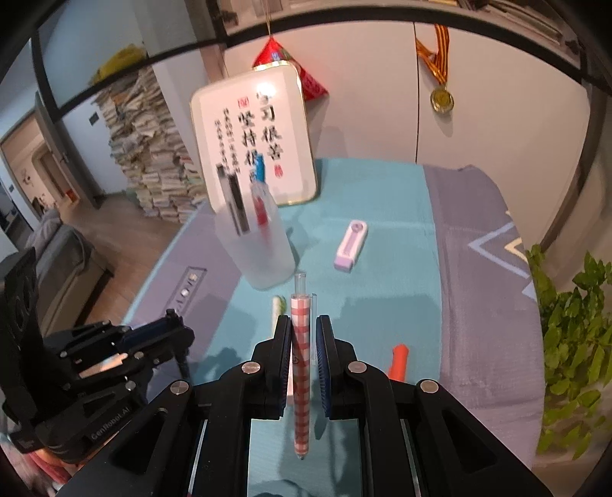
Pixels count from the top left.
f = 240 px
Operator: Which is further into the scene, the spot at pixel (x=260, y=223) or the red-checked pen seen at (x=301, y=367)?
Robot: spot at pixel (x=260, y=223)
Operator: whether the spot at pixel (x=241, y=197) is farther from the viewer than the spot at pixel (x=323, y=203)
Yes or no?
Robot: No.
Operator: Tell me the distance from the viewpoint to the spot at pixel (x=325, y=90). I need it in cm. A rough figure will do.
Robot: 48
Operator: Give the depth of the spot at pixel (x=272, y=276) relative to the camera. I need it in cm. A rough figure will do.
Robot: 27
